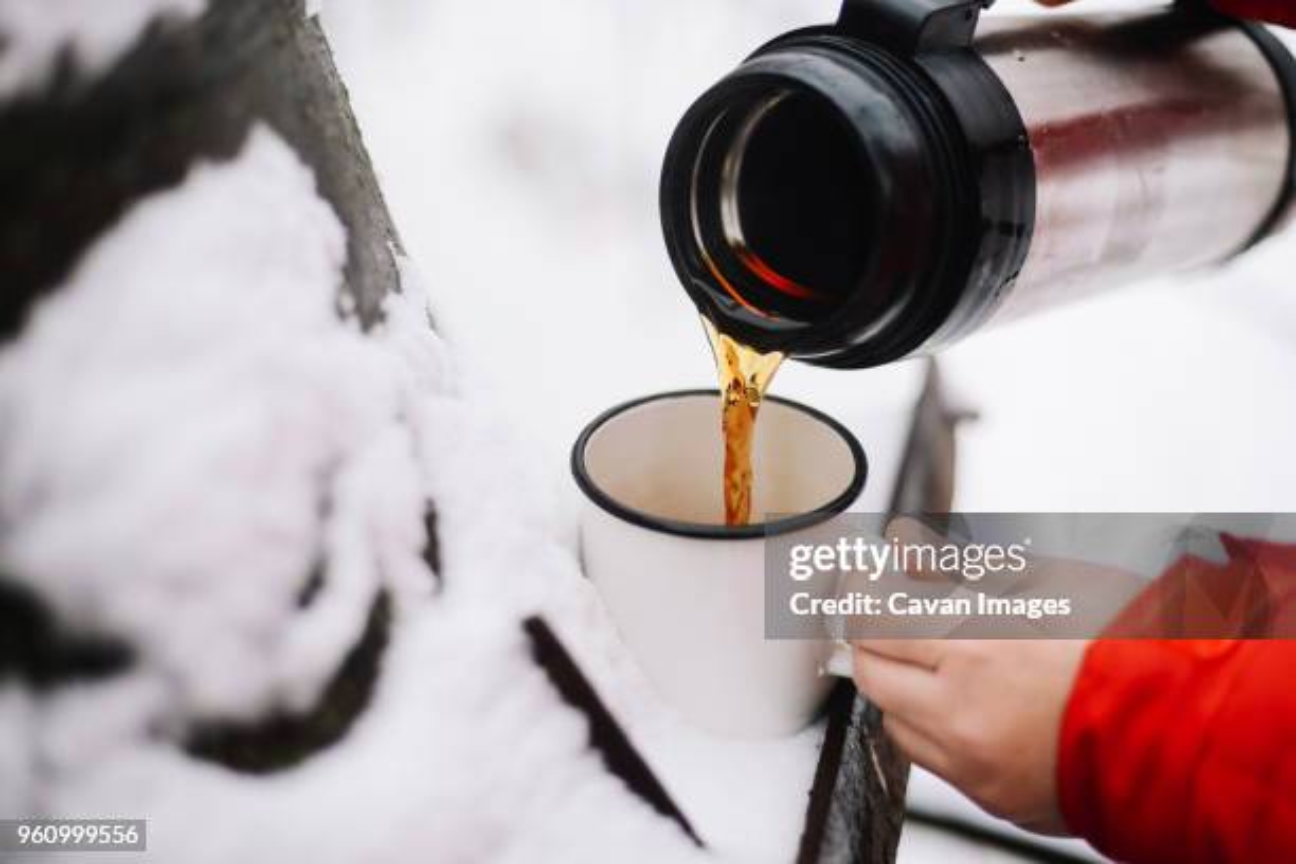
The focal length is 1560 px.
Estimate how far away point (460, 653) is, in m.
0.387
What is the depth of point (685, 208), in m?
0.445
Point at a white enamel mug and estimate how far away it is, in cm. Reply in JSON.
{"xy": [708, 560], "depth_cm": 41.1}
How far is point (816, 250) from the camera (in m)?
0.450
